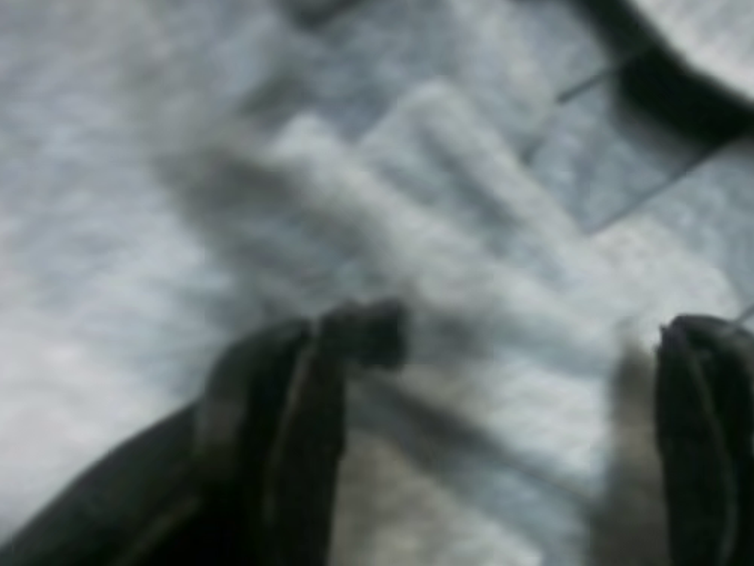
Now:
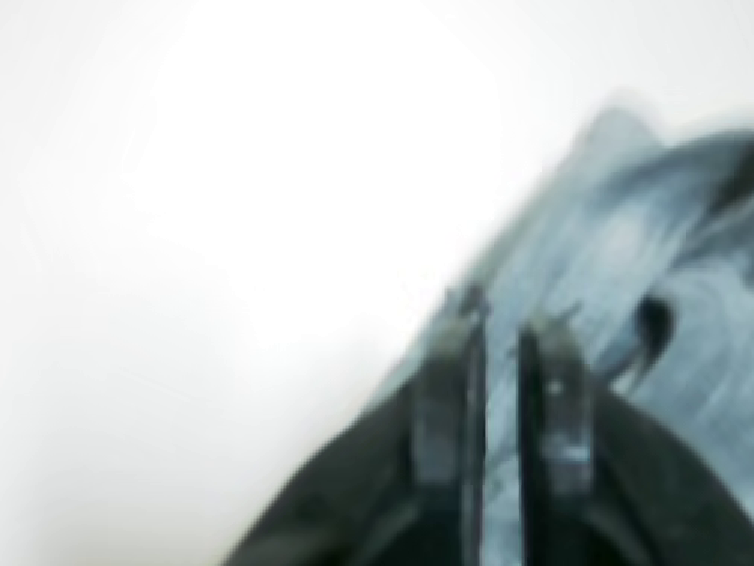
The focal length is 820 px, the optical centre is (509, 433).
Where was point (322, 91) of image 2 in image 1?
out of view
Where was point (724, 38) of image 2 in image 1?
out of view
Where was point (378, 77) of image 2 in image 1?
out of view
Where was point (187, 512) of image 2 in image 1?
out of view
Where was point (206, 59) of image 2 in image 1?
out of view
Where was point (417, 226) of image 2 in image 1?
out of view
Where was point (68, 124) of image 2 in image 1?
out of view
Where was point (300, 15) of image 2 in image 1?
out of view
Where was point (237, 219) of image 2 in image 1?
out of view
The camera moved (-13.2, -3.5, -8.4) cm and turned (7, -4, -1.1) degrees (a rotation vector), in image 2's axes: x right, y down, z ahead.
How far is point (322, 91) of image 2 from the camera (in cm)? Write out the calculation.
Match in image 1: out of view, so can't triangulate
Depth by eye ≈ 20.7 cm
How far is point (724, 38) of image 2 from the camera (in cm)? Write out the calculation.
Match in image 1: out of view, so can't triangulate
Depth by eye ≈ 24.8 cm
